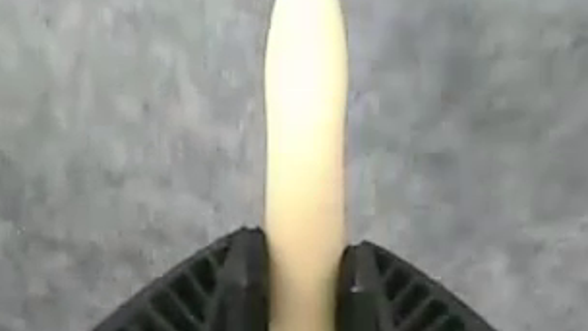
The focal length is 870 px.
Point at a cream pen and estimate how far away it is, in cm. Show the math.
Pixel: (306, 103)
Opposite edges: (270, 262), (340, 262)
Apparent span = 340 − 270 = 70 px
Actual span ≈ 1.0 cm
Distance = focal length × actual span ÷ apparent span = 870 × 1.0 ÷ 70 = 12.4 cm
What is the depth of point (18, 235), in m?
0.18
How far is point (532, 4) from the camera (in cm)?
18.2
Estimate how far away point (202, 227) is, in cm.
18.0
